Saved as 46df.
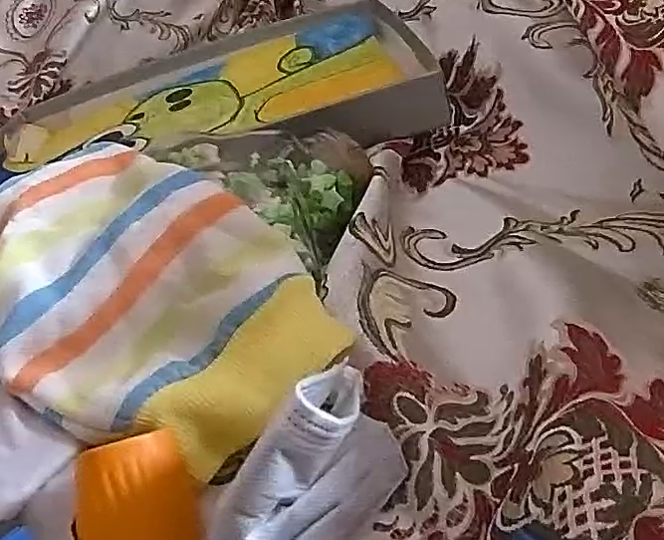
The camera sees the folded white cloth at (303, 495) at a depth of twenty-two centimetres.
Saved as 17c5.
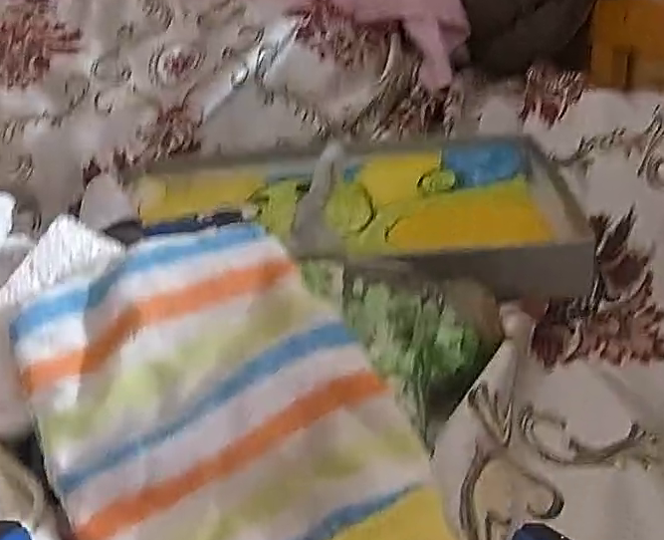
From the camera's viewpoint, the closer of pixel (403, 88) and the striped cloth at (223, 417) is the striped cloth at (223, 417).
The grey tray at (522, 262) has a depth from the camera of forty centimetres.
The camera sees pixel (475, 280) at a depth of thirty-six centimetres.
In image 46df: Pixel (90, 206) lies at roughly thirty-one centimetres from the camera.
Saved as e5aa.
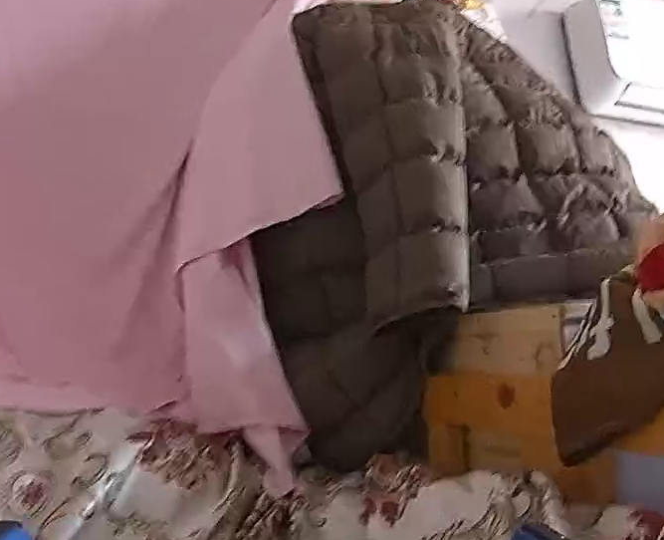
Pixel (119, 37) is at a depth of one hundred thirty-one centimetres.
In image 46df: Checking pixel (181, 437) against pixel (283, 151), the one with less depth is pixel (181, 437).
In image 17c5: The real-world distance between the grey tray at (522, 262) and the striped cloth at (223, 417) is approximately twenty-one centimetres.
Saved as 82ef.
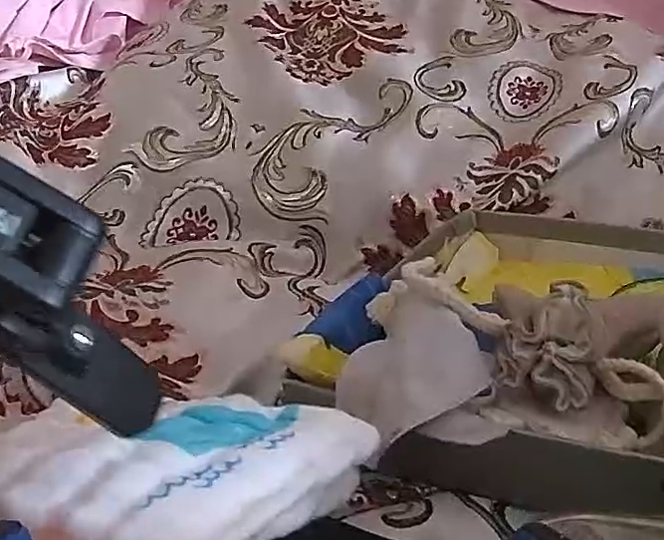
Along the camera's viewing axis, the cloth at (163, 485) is eighteen centimetres out.
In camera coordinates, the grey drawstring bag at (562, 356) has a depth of twenty-six centimetres.
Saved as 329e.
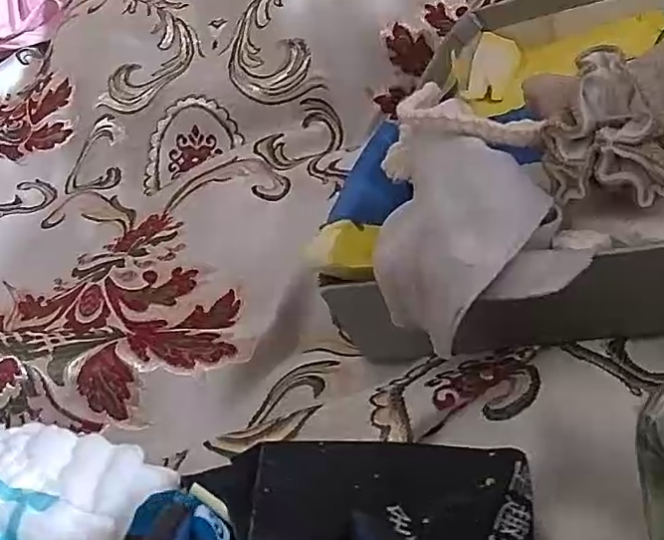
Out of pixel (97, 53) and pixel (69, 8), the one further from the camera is pixel (69, 8).
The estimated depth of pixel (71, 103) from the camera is fifty-two centimetres.
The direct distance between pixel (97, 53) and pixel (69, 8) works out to thirteen centimetres.
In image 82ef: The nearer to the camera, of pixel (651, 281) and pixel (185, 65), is pixel (651, 281).
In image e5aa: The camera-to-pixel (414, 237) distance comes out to eighty-two centimetres.
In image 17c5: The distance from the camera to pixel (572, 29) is eighty-one centimetres.
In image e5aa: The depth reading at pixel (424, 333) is eighty-nine centimetres.
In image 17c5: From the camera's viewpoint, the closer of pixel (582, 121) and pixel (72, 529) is pixel (72, 529).
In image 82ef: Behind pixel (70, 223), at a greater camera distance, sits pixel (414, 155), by forty-three centimetres.
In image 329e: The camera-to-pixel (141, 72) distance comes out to fifty centimetres.
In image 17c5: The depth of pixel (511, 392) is thirty-four centimetres.
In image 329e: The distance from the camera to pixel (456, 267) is twenty centimetres.
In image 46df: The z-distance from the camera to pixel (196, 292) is twenty-nine centimetres.
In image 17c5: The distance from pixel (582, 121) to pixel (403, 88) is twenty-five centimetres.
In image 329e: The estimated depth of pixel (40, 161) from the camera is fifty centimetres.
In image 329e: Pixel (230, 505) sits fifteen centimetres from the camera.
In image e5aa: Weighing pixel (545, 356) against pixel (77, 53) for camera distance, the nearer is pixel (545, 356).
